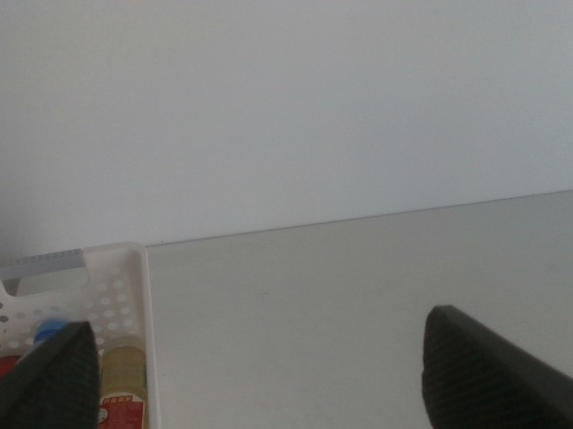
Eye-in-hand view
(1) From where this photo was taken, how far away is the dustbin @ (124, 286)? Report lengths in inches.
Solution: Close to 19.0 in.
(2) From where this photo was taken, how far away is the yellow-juice bottle @ (121, 380)? Report lengths in inches.
Solution: Close to 18.4 in.
(3) From where this photo was taken, how far away is the spot at (443, 397)? Report lengths in inches.
Solution: Close to 4.3 in.
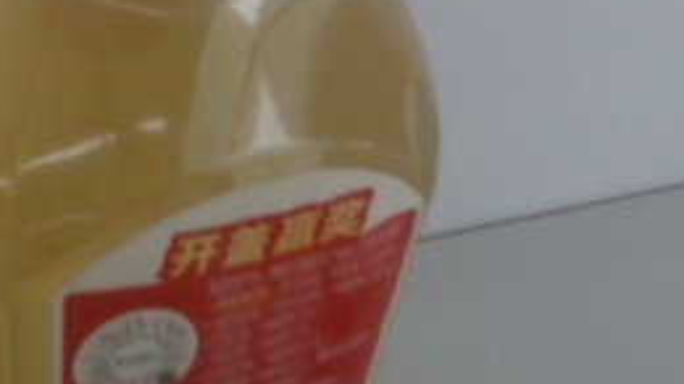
(4) From where this photo was taken, how far away is the bottle @ (156, 245)? Report lengths in inches.
Solution: Close to 4.4 in.
(5) From where this photo was taken, how far away is the spot at (498, 366)? Report lengths in inches.
Solution: Close to 11.7 in.
(6) From where this photo was taken, how far away is the spot at (82, 132)? Report lengths in inches.
Solution: Close to 8.7 in.
